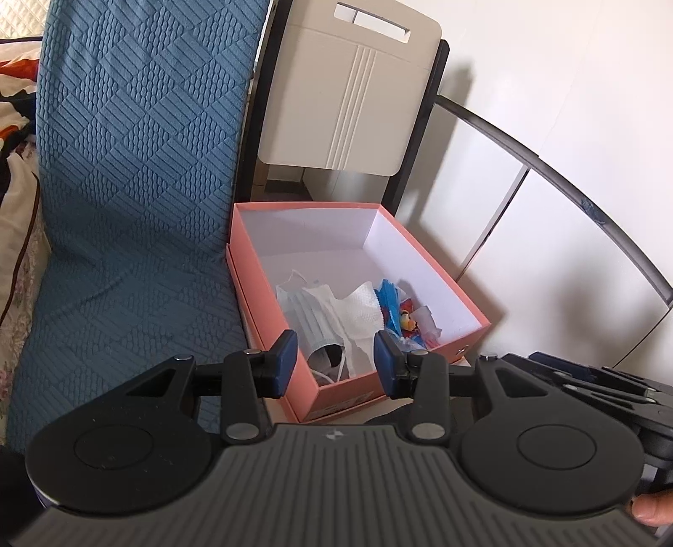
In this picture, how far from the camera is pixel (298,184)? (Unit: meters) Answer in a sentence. The camera is separated from pixel (298,184) by 1.550 m.
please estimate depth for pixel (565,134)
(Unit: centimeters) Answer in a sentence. From the viewpoint of this photo, pixel (565,134) is 41.5 cm away.
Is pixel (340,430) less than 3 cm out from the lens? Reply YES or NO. NO.
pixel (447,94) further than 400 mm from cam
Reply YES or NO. YES.
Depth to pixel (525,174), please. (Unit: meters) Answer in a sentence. Relative to the camera, pixel (525,174) sits at a depth of 0.502 m.
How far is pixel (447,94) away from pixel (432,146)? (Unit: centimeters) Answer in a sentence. Taking depth into account, pixel (447,94) and pixel (432,146) are 14.5 cm apart.
